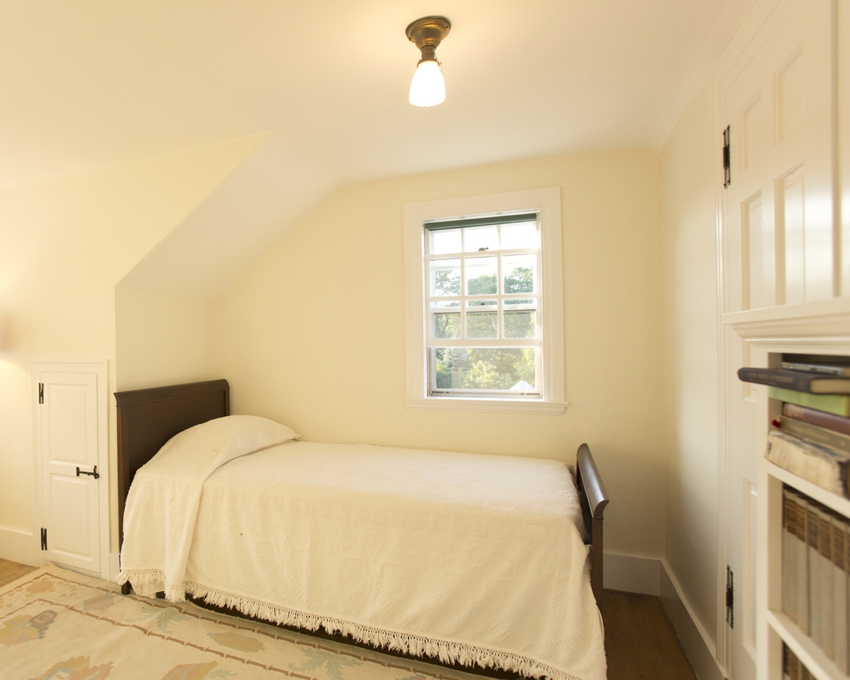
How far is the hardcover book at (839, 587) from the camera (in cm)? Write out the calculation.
Endpoints: (839, 518), (842, 670)
Physical size ≈ 24.1 cm
Apparent size = √((842 - 839)² + (670 - 518)²) = 152 px
Focal length ≈ 410 px
Depth = focal length × physical size / apparent size = 410 × 24.1 / 152 = 65.0 cm
